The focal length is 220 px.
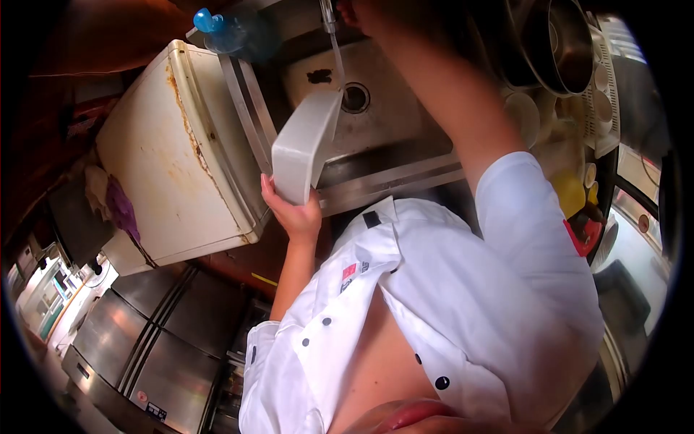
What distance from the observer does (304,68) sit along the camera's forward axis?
670mm

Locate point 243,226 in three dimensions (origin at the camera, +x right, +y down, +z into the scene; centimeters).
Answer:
(-24.4, 4.9, 52.3)

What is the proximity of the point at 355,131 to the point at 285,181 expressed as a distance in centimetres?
48.2

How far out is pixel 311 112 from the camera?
0.39 metres

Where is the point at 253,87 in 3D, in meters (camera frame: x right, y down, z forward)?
(-0.225, -0.315, 0.490)

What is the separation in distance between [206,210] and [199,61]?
16.52 inches

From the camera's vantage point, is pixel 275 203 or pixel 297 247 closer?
pixel 275 203

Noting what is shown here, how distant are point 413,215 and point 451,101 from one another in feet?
0.94

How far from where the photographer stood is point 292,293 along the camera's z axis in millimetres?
431

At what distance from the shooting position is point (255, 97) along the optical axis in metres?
0.50

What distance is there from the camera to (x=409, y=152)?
0.79 m

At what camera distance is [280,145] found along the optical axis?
1.103 feet

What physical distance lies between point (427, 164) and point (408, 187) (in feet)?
0.28

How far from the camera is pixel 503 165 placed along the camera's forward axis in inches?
6.87

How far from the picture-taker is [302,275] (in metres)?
0.44

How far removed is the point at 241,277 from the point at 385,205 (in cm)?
185.0

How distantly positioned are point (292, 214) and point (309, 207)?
35mm

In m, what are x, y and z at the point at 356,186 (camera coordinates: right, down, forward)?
(0.047, -0.056, 0.625)

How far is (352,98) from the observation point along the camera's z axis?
0.73 m
